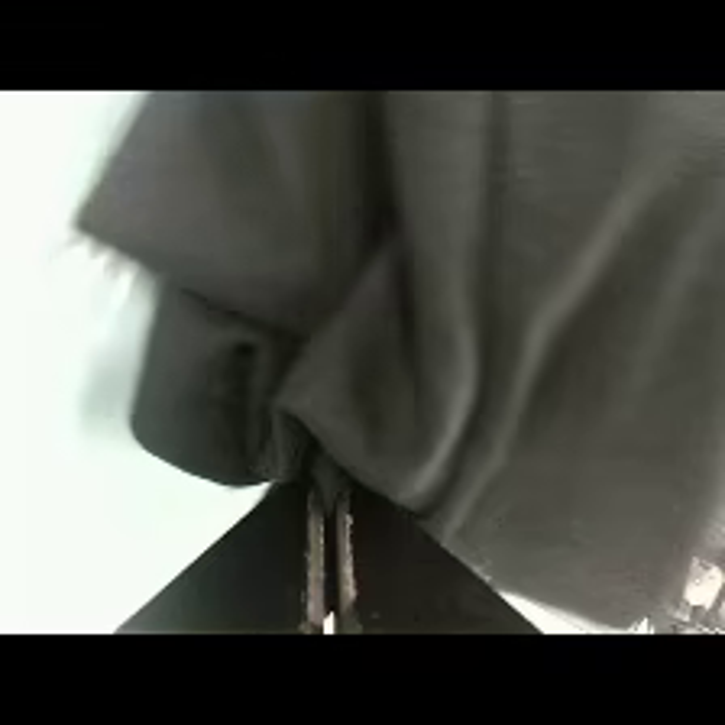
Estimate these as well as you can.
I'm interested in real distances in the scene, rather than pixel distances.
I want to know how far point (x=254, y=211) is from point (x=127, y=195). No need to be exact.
Straight line: 0.02 meters.

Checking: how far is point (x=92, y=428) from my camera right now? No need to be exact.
Point (x=92, y=428) sits about 0.15 meters away.

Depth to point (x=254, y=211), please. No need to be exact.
Roughly 0.13 meters from the viewpoint.

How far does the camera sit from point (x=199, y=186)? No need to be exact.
0.13 meters.

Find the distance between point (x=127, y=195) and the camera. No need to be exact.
I'd say 0.13 meters.

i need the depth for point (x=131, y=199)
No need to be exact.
Depth: 0.13 meters.

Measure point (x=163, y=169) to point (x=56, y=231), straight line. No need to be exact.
Straight line: 0.02 meters.

